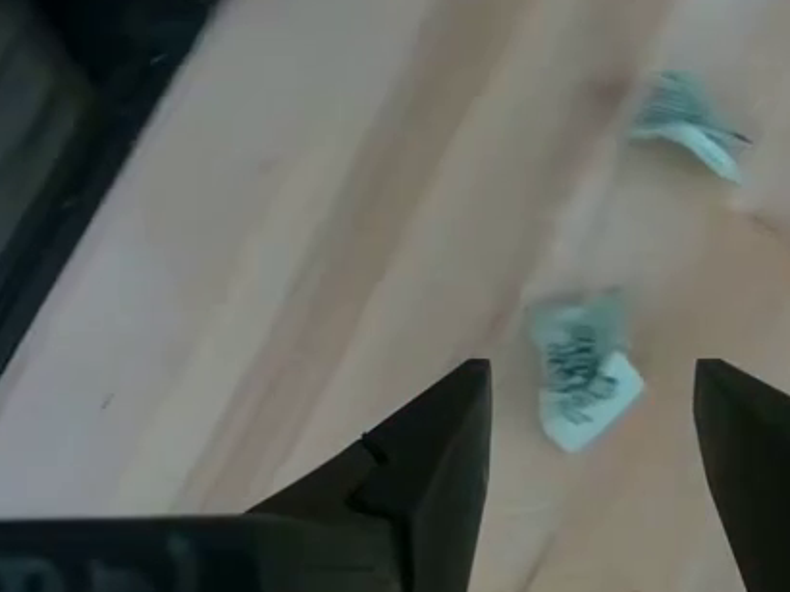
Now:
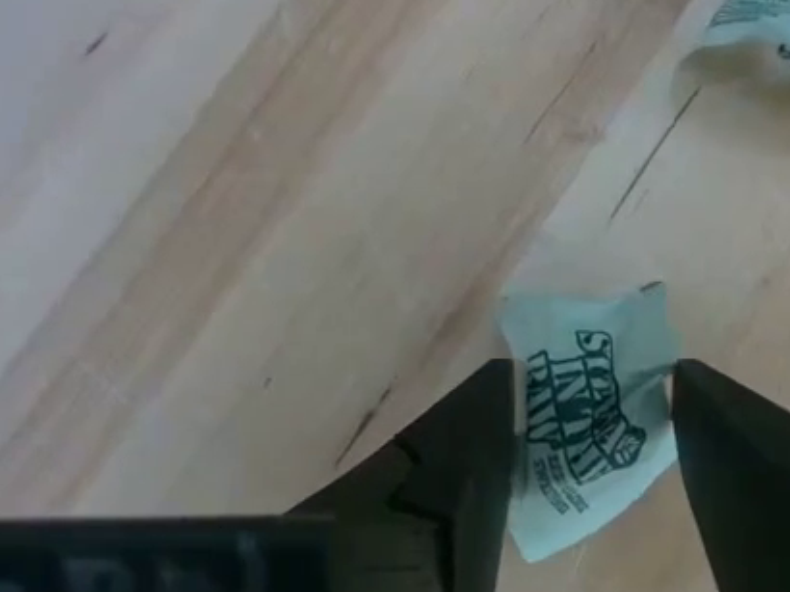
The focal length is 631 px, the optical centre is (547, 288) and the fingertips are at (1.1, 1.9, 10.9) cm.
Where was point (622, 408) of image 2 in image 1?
[599, 368]
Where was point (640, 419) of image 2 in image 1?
[612, 373]
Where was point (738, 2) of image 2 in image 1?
[649, 113]
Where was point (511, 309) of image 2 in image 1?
[530, 315]
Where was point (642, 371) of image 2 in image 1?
[611, 345]
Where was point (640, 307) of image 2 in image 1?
[609, 305]
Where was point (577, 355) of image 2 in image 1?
[571, 341]
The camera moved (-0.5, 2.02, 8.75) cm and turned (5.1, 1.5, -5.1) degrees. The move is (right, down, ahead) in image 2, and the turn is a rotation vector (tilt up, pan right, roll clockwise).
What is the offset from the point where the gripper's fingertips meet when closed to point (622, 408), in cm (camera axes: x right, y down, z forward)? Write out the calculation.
Match in image 1: (599, 368)
Lens distortion: small
Corrected for the turn = (599, 368) rotated by (-5.1, -1.5, 5.1) degrees = (573, 429)
Shift in x = 573 - 622 = -49 px
Pixels from centre = 573 - 547 = 26 px
Depth = (focal length * move right - pixels from centre * move ahead) / shift = (631 * (-0.5) - 26 * 8.75) / (-49) = (-315.5 - 227.5) / (-49) = -543 / (-49) = 11.1 cm
Right of the camera = (x - centre x) * depth / focal length = (622 - 547) * 11.1 / 631 = 1.3 cm
Down from the camera = (y - centre y) * depth / focal length = (408 - 288) * 11.1 / 631 = 2.1 cm
Offset = (right, down, depth) - fingertips = (1.3, 2.1, 11.1) - (1.1, 1.9, 10.9) = (0.2, 0.2, 0.2) cm
If I closed now, would that point be between the fingertips? yes
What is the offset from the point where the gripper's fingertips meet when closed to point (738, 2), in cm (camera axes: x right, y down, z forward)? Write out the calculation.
Match in image 1: (649, 113)
Lens distortion: small
Corrected for the turn = (649, 113) rotated by (-5.1, -1.5, 5.1) degrees = (643, 181)
Shift in y = 181 - 2 = 179 px
Pixels from centre = 181 - 288 = -107 px
Depth = (focal length * move down - pixels from centre * move ahead) / shift = (631 * 2.02 - (-107) * 8.75) / 179 = (1274.62 - (-936.25)) / 179 = 2210.87 / 179 = 12.4 cm
Right of the camera = (x - centre x) * depth / focal length = (738 - 547) * 12.4 / 631 = 3.8 cm
Down from the camera = (y - centre y) * depth / focal length = (2 - 288) * 12.4 / 631 = -5.6 cm
Offset = (right, down, depth) - fingertips = (3.8, -5.6, 12.4) - (1.1, 1.9, 10.9) = (2.7, -7.5, 1.5) cm
If I closed now, would that point be between the fingertips? no
